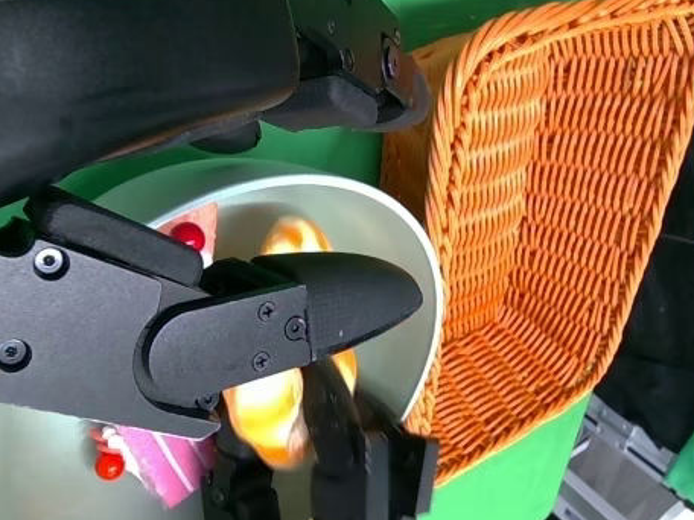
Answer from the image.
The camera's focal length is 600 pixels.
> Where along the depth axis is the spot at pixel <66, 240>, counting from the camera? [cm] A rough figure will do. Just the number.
10
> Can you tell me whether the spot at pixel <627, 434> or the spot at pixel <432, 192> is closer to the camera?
spot at pixel <432, 192>
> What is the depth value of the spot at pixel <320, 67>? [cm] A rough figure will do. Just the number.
13
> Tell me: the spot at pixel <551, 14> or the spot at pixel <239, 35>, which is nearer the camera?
spot at pixel <239, 35>
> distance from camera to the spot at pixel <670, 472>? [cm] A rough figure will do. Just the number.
99
